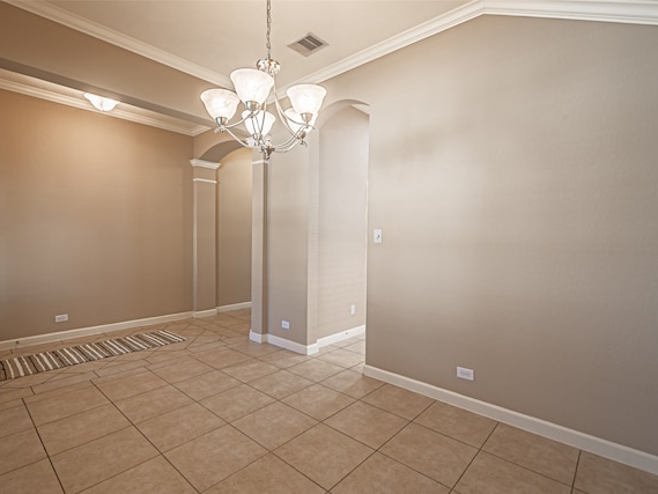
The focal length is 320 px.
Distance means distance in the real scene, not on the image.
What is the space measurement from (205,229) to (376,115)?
382 cm

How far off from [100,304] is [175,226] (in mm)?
1617

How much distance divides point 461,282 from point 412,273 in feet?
1.45

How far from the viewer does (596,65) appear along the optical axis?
2.14 meters

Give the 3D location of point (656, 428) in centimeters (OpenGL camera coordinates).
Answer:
(196, -109, -200)

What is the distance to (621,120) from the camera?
207 cm

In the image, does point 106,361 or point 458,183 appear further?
point 106,361

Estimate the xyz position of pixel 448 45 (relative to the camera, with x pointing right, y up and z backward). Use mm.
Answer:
(992, 1684, -2742)

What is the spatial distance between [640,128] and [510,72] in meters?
0.90

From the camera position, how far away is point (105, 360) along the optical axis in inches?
143

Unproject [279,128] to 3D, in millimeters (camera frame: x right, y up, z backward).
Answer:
(-619, 1452, -3974)

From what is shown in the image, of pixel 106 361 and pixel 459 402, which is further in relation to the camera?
pixel 106 361

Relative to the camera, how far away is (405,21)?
2764 millimetres

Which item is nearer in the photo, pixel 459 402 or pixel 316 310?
pixel 459 402

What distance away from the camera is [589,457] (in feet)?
6.98

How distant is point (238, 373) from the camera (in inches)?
131

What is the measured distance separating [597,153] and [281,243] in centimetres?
311

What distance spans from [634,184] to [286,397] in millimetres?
2927

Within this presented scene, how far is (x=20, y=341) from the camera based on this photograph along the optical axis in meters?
3.98

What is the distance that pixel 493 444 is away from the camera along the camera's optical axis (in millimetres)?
2240

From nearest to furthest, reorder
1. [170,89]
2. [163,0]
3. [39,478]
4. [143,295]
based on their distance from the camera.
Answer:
[39,478], [163,0], [170,89], [143,295]

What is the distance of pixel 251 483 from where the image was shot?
1841mm

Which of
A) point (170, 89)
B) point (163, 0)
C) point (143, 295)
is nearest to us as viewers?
point (163, 0)
